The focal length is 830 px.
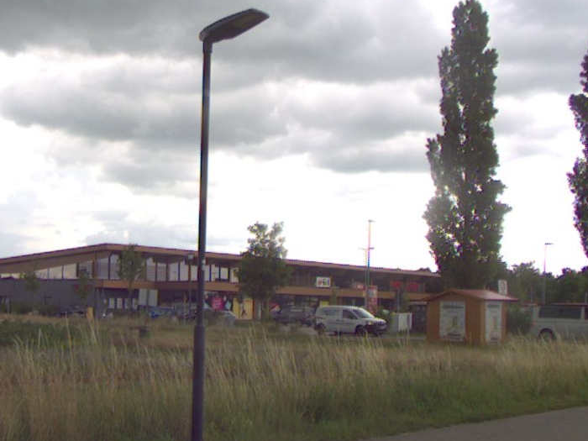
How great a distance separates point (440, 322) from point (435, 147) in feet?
39.0

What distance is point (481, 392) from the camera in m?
13.8

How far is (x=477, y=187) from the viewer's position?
153ft

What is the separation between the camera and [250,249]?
55.7m

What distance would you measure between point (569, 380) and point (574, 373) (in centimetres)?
23

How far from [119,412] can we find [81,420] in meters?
0.39

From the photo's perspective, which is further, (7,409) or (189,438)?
(189,438)

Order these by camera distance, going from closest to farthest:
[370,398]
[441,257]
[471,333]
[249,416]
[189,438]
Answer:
[189,438] → [249,416] → [370,398] → [471,333] → [441,257]

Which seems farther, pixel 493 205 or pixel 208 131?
pixel 493 205

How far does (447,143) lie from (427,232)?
454cm

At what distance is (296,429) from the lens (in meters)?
9.66

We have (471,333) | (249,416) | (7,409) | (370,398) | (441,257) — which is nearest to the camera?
(7,409)

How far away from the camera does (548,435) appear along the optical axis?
10531mm

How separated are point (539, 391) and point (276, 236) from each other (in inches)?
1671

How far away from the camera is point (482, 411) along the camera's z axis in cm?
1218

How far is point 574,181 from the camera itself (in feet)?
141

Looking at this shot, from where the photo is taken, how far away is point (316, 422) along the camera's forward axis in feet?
32.4

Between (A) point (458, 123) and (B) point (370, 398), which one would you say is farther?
(A) point (458, 123)

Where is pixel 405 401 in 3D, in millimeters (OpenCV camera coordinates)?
(1500, 2434, 12071)

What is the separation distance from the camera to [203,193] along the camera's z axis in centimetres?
831

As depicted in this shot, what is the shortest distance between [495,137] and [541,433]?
3724cm

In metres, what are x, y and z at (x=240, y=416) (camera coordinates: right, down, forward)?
(-0.58, 2.07, 9.16)

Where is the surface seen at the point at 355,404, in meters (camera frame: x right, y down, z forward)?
(0.78, 2.30, 11.10)
